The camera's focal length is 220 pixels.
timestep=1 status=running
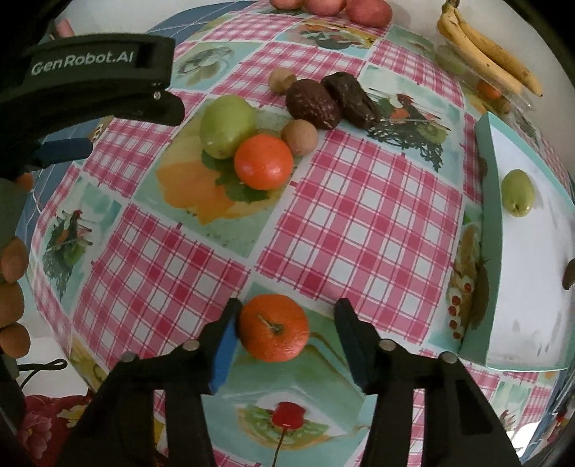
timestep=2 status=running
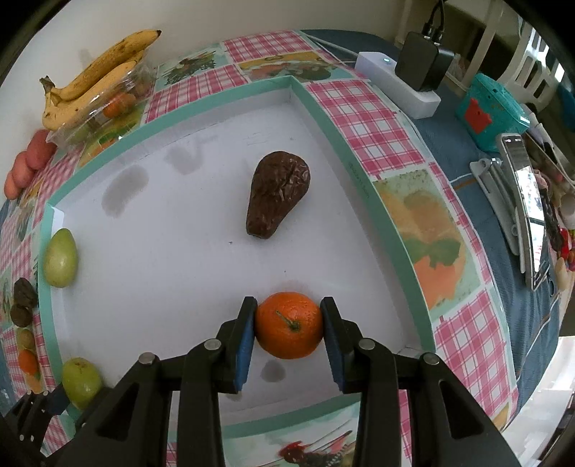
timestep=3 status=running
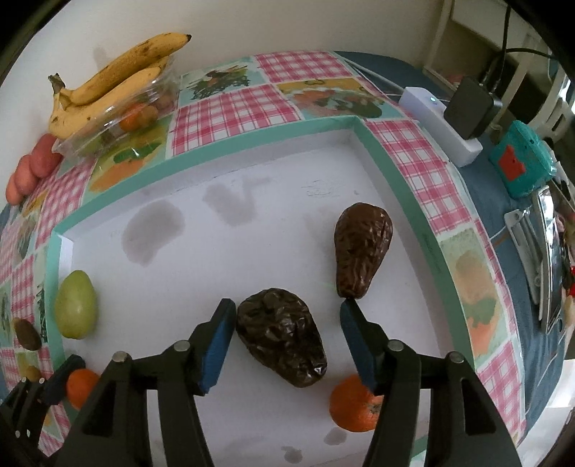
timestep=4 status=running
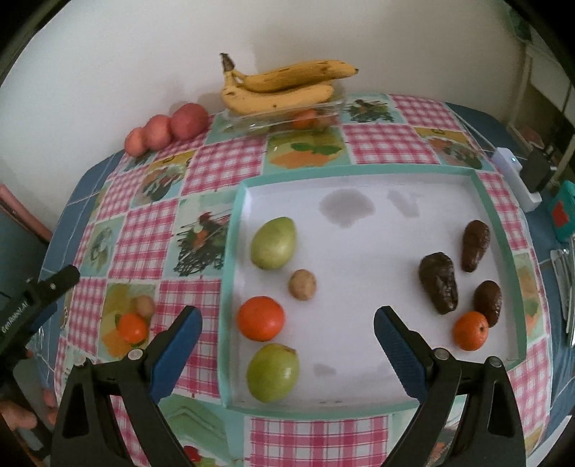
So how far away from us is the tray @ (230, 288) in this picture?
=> 19.7 cm.
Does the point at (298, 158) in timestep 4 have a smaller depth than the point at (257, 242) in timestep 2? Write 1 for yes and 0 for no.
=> 0
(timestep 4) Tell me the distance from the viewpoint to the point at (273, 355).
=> 14.8 cm.
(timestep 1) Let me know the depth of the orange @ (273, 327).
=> 10.1 cm.
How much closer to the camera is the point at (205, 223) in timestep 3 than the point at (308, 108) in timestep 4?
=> 11.0 cm.
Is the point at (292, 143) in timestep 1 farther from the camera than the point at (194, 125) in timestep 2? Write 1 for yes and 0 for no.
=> 0
